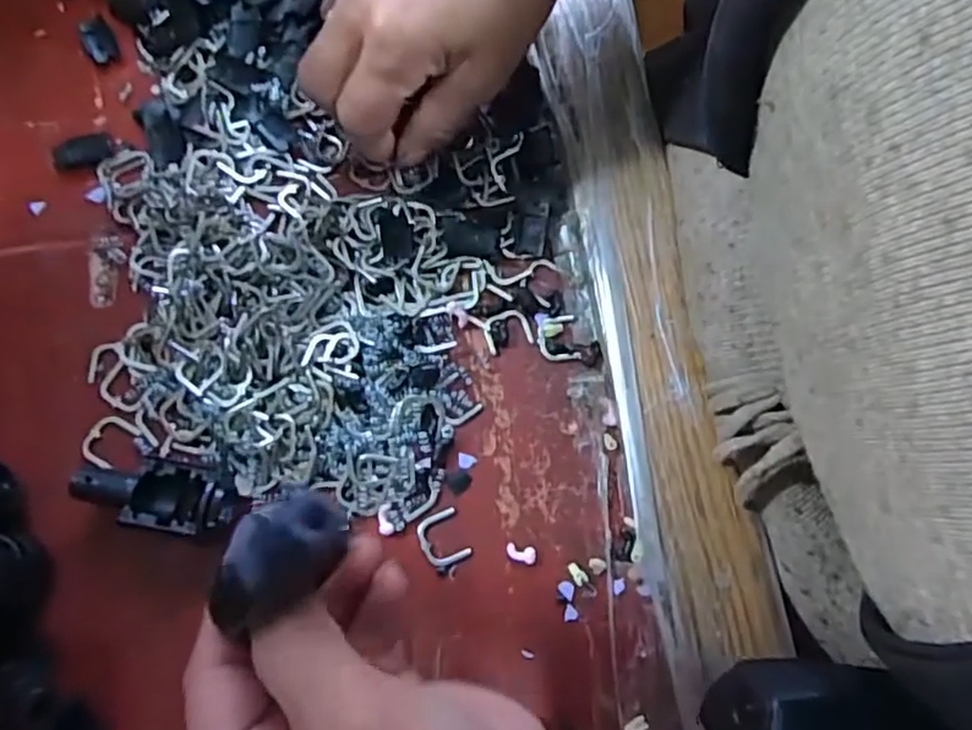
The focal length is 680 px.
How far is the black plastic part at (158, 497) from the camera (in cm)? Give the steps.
Opposite edges: (70, 477), (244, 508)
True span ≈ 6.3 cm
Apparent span = √((244 − 70)² + (508 − 477)²) = 177 px
Distance from the camera = focal length × true span / apparent span = 680 × 6.3 / 177 = 24.2 cm
